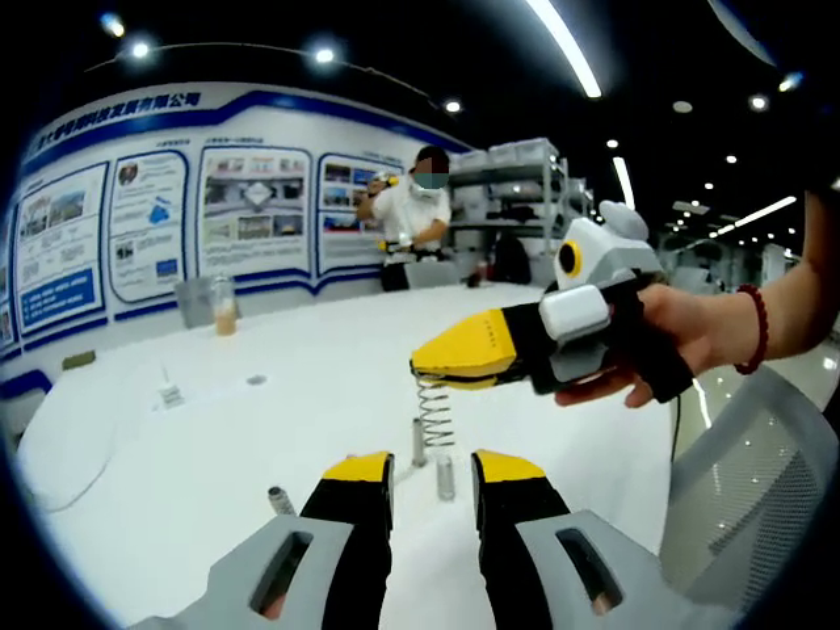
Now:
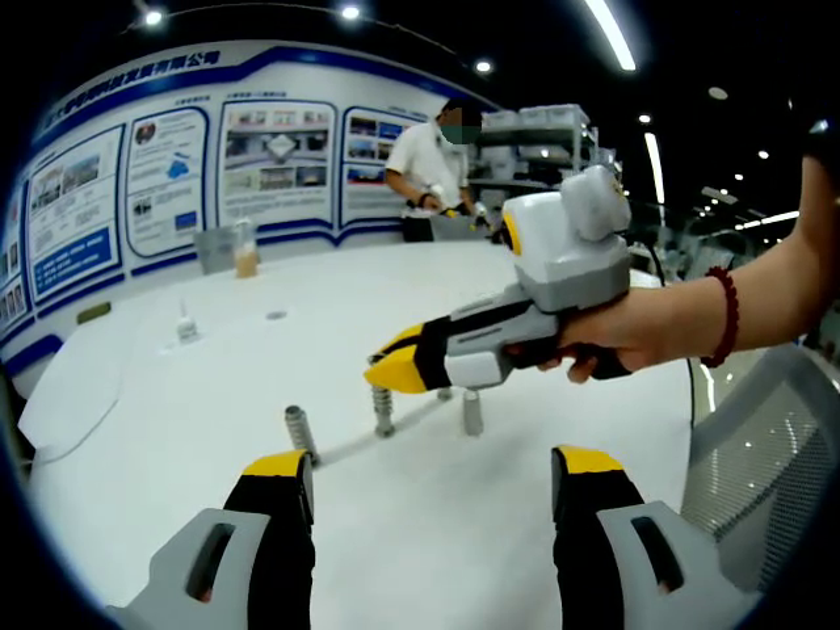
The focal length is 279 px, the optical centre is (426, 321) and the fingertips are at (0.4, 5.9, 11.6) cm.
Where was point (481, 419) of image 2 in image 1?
[454, 484]
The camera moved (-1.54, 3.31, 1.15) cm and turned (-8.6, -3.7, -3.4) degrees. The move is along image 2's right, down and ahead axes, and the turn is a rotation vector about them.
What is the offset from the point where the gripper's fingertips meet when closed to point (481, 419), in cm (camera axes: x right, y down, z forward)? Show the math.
In image 1: (454, 484)
Lens distortion: too large to triangulate
Depth by eye ≈ 24.0 cm
Right of the camera ≈ 5.0 cm
Down from the camera ≈ 9.0 cm
From the fingertips = (right, down, depth) - fingertips = (5.0, 9.0, 24.0) - (0.4, 5.9, 11.6) = (4.6, 3.1, 12.4) cm
Between the fingers? no
